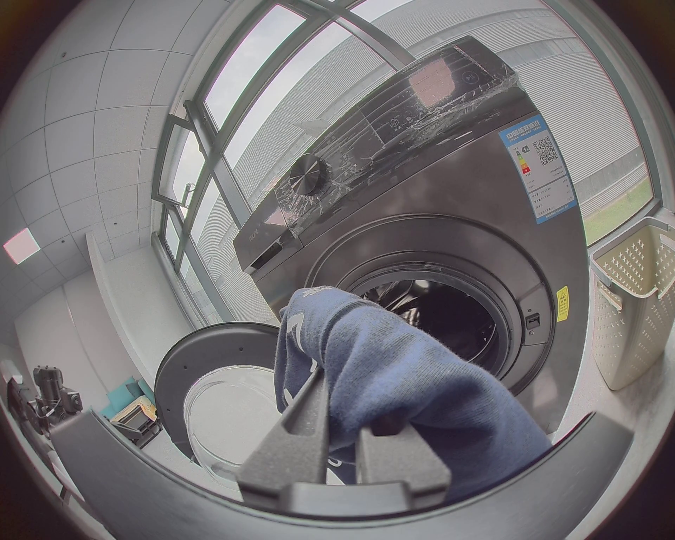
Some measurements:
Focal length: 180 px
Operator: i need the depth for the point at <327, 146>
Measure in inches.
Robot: 8.6
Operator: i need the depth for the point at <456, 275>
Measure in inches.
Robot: 8.3
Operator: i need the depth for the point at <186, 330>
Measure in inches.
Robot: 107.6
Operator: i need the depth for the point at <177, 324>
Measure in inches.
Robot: 104.1
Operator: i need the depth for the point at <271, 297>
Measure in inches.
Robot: 16.4
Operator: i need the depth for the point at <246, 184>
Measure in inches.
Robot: 53.3
